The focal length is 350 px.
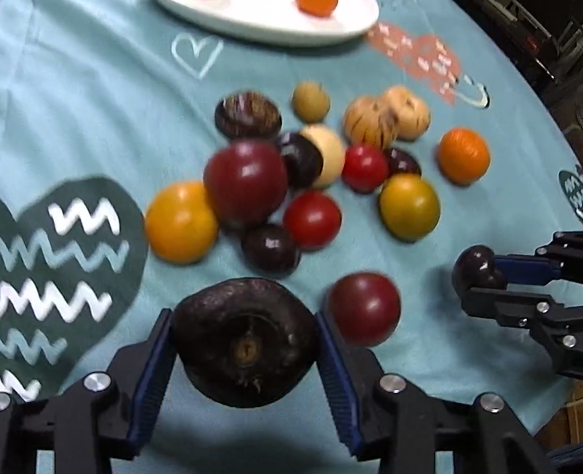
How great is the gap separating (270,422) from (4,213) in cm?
18.2

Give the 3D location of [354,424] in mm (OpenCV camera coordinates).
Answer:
(16, 43, 72)

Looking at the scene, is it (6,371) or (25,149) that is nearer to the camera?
(6,371)

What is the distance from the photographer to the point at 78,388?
0.07 metres

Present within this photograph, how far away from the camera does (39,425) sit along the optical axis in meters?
0.06

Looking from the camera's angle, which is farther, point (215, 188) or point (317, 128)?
point (317, 128)

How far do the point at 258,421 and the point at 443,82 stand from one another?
37.0 cm

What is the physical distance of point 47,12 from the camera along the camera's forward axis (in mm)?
223

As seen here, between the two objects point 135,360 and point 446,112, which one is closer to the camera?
point 135,360

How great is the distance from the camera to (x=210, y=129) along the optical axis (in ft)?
0.70

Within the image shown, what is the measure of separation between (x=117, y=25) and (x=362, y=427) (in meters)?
0.32

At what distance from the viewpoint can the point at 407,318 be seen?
0.20 meters

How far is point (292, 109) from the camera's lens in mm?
245

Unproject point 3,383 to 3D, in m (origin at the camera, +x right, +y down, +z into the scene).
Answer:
(-0.139, 0.076, 0.117)

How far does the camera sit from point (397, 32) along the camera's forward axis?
13.92 inches

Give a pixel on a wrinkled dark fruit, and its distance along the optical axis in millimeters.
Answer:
[247,341], 104 millimeters

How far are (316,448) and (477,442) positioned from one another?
10.8cm

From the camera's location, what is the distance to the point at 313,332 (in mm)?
113
